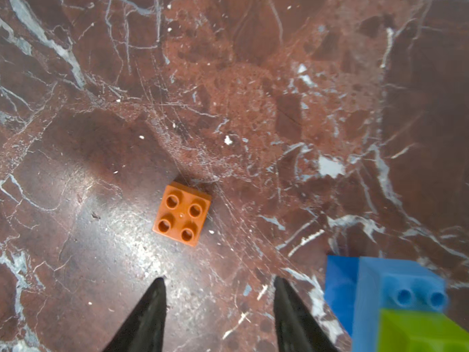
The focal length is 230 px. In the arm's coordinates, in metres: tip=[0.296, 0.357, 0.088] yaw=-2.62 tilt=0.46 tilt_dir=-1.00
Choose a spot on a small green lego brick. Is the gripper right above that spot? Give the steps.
Small green lego brick: pixel (416, 334)
Where the gripper would land: (221, 228)
Error right in the image ≈ 0.087 m
Error up in the image ≈ -0.020 m
Image right, in the arm's axes = (cos(yaw), sin(yaw)) = (cos(-2.62), sin(-2.62)) = (-0.867, -0.498)
Image up, in the arm's axes = (-sin(yaw), cos(yaw)) = (0.498, -0.867)
Move = error right × image right + error up × image up = 0.087 × (-0.867, -0.498) + (-0.020) × (0.498, -0.867) = (-0.085, -0.026) m
Goal = tip + move = (0.296, 0.357) + (-0.085, -0.026) = (0.211, 0.331) m
Length of the move = √((-0.085)² + (-0.026)²) = 0.089 m
Lined up (within 0.02 m)? 0.089 ≥ 0.02, so no
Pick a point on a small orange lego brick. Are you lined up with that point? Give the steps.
Small orange lego brick: pixel (183, 208)
Where the gripper would land: (221, 228)
Error right in the image ≈ -0.025 m
Error up in the image ≈ 0.018 m
Image right, in the arm's axes = (cos(yaw), sin(yaw)) = (cos(-2.62), sin(-2.62)) = (-0.867, -0.498)
Image up, in the arm's axes = (-sin(yaw), cos(yaw)) = (0.498, -0.867)
Move = error right × image right + error up × image up = -0.025 × (-0.867, -0.498) + 0.018 × (0.498, -0.867) = (0.031, -0.003) m
Goal = tip + move = (0.296, 0.357) + (0.031, -0.003) = (0.327, 0.354) m
Length of the move = √(0.031² + (-0.003)²) = 0.031 m
Lined up (within 0.02 m)? 0.031 ≥ 0.02, so no
